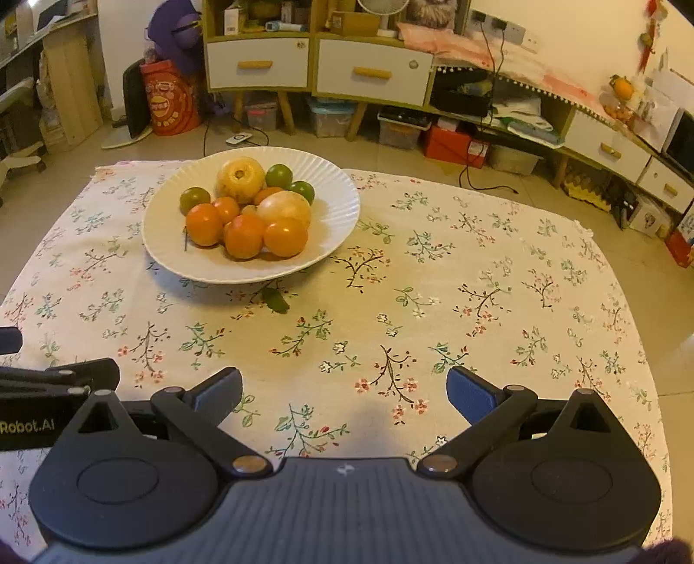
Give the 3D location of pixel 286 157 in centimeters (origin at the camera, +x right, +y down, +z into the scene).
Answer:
(-6.6, -15.7, 34.1)

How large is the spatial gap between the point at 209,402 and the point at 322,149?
108.4cm

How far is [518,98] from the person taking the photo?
86.6 centimetres

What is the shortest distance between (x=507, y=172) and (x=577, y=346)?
1.06 metres

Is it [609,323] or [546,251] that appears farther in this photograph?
[546,251]

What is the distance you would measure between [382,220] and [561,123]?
3.432 feet

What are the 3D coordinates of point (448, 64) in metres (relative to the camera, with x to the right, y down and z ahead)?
(0.326, -0.719, 0.781)

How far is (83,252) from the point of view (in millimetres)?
273

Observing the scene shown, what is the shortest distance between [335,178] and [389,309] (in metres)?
0.15

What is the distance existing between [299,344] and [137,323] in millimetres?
147

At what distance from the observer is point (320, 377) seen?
22.5 centimetres

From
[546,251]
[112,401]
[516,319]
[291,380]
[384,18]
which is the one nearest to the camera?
[112,401]

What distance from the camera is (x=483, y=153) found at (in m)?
1.02

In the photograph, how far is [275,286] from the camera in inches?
10.96

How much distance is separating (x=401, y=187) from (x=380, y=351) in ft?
0.74

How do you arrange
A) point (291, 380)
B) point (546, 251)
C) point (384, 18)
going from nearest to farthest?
point (291, 380) < point (546, 251) < point (384, 18)

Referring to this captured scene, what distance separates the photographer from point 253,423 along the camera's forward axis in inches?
8.03

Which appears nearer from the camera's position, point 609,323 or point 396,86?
point 609,323

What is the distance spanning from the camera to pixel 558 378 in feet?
0.76

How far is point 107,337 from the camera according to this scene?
22.5 cm

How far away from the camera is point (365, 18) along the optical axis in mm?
724

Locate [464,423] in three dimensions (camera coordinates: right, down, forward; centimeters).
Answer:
(8.7, 9.3, 20.9)
